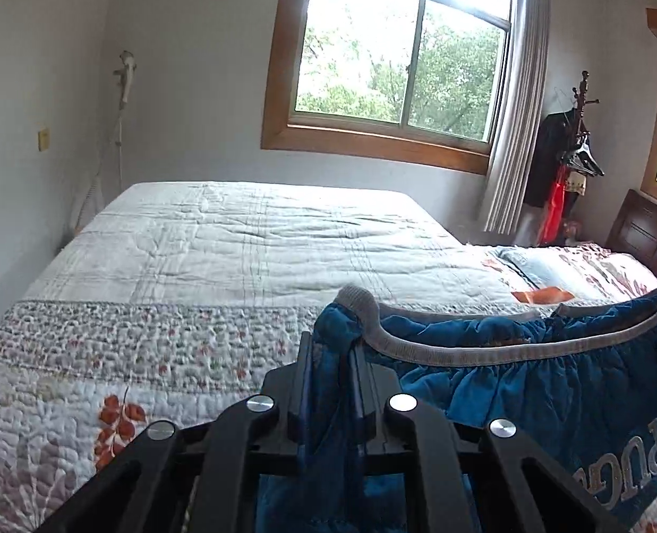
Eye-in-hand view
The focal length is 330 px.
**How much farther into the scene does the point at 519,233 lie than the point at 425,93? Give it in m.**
~0.39 meters.

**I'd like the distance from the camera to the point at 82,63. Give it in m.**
~1.02 meters.

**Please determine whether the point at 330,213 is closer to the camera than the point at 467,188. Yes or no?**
Yes.

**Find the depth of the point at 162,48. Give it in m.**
~1.24 meters.

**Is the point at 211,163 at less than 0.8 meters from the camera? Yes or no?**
No.

